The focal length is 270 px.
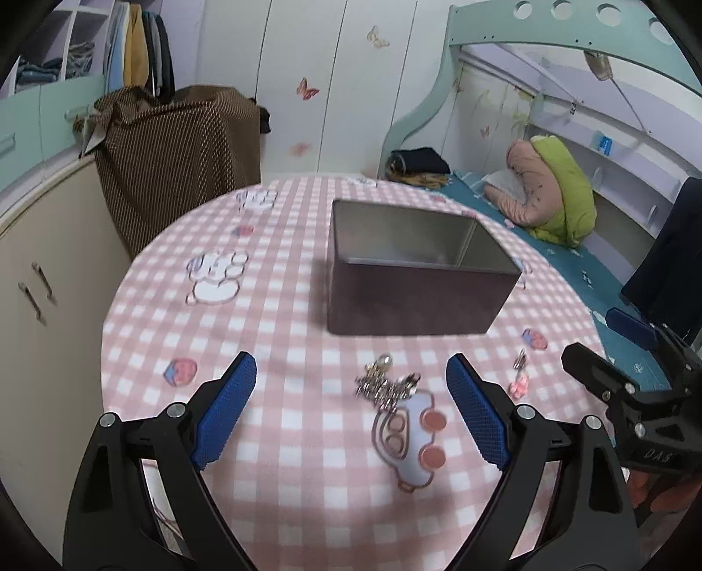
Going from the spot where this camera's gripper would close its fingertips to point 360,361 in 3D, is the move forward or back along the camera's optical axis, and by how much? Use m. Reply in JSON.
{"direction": "forward", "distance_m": 0.052}

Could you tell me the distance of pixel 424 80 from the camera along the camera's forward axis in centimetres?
122.3

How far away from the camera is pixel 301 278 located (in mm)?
242

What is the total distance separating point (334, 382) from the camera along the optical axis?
0.547ft

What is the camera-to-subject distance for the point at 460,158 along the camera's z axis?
1.612 metres

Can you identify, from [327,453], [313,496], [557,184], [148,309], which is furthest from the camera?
[557,184]

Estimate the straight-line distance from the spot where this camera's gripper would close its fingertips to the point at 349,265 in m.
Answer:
0.052

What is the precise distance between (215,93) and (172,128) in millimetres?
300

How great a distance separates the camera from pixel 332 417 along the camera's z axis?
0.482 feet

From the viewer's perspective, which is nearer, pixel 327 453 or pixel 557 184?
pixel 327 453

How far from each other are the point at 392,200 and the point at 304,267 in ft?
0.767

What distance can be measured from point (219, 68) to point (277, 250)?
1.402 meters

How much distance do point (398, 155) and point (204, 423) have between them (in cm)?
150.8

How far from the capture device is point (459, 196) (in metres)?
1.374

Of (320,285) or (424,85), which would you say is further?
(424,85)

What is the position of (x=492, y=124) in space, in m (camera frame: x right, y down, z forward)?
(0.990, -1.113, 1.463)

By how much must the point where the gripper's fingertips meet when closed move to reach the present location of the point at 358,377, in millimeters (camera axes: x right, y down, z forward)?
(5, 28, 41)

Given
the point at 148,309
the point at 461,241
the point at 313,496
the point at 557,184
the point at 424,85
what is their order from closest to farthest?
the point at 313,496 → the point at 148,309 → the point at 461,241 → the point at 557,184 → the point at 424,85

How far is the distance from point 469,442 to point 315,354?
12.1 centimetres

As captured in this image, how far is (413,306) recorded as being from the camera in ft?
0.601

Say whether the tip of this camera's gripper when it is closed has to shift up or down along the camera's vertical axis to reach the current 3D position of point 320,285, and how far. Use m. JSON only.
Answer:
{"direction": "up", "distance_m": 0.032}

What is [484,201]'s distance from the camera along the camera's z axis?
140.0 centimetres

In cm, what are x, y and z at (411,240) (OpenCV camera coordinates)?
(5.8, -4.1, 25.7)

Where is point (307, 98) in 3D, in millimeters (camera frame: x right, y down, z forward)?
(-235, -990, 1194)

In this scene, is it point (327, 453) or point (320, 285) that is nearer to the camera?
point (327, 453)

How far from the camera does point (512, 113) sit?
4.660 feet

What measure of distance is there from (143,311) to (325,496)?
0.199m
